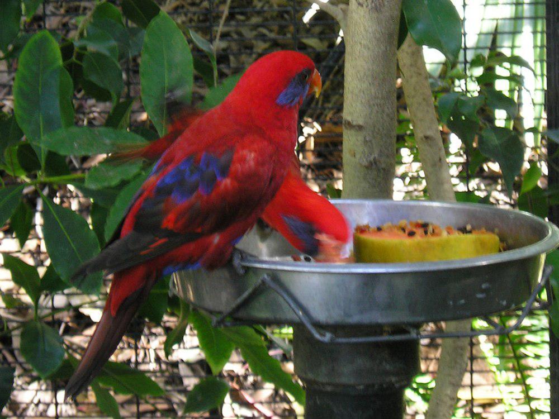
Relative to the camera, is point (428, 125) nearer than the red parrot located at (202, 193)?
no

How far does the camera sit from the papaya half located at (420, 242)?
78.2 cm or so.

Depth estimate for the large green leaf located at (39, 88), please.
About 91.1 cm from the camera.

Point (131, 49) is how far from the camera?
It's about 102.9 cm away.

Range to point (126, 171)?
Depth: 84.8 cm.

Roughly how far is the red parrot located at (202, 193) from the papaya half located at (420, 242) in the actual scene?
roughly 16.9 cm

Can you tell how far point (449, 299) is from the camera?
Maybe 70.0 cm.

